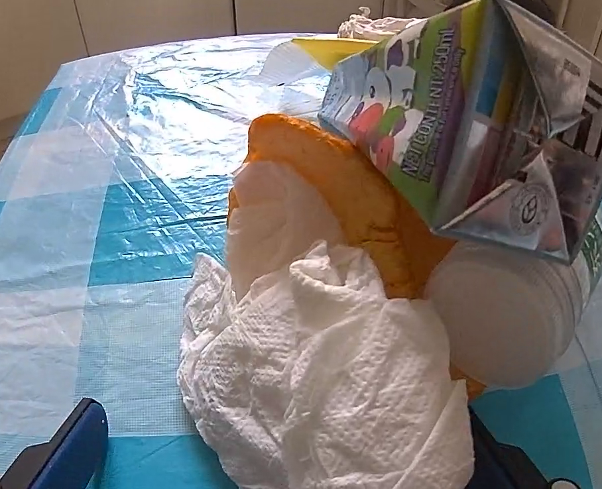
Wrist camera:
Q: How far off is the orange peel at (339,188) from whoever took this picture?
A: 10.9cm.
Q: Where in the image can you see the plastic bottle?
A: (524,314)
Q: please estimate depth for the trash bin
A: No trash bin in view.
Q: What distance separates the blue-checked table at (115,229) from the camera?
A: 15.5cm.
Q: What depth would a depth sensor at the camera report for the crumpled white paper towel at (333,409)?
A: 7.4cm.
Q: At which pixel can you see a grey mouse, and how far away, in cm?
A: Not visible.
